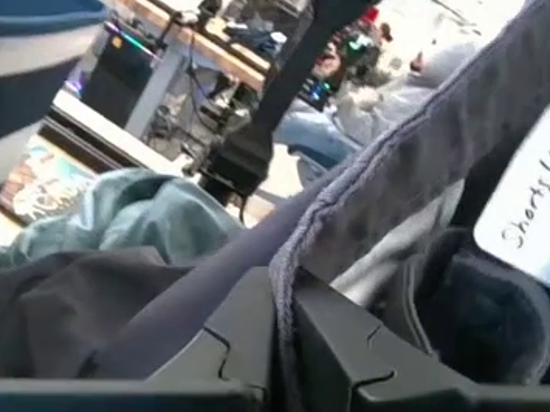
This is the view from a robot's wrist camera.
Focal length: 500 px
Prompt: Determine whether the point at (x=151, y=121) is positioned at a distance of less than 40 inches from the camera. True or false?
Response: False

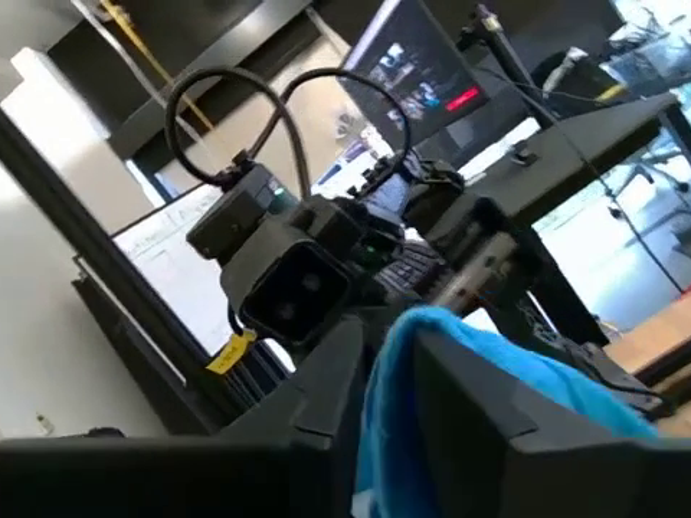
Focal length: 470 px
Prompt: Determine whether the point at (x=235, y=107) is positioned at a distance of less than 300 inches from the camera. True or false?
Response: True

